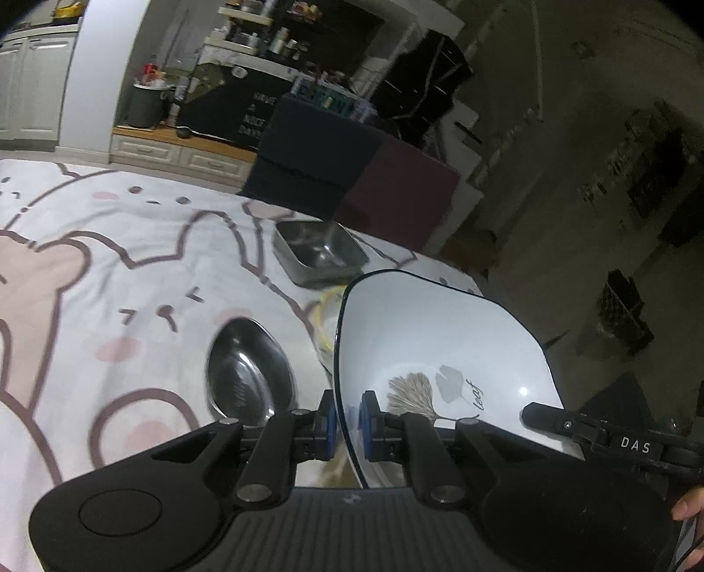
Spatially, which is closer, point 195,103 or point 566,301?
point 195,103

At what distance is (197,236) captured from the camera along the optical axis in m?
0.417

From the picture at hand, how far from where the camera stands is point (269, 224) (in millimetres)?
511

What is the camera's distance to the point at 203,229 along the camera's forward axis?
1.409ft

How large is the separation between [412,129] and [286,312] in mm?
1870

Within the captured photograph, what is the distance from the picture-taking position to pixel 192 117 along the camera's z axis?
1.543 meters

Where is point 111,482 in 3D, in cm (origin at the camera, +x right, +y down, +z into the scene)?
(-5.2, 3.5, 5.1)

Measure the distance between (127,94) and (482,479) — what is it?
7.586 ft

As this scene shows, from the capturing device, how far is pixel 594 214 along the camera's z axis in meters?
1.995

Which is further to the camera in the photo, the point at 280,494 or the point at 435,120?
the point at 435,120

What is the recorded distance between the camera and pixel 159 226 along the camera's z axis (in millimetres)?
390

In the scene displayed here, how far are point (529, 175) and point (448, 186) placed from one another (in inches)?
46.39

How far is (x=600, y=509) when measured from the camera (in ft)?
0.140

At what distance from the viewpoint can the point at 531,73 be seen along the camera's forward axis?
1.513 meters

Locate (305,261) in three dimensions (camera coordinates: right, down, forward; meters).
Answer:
(-0.070, -0.091, 0.494)

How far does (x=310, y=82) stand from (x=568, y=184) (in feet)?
7.412

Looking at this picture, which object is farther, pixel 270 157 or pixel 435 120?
pixel 435 120
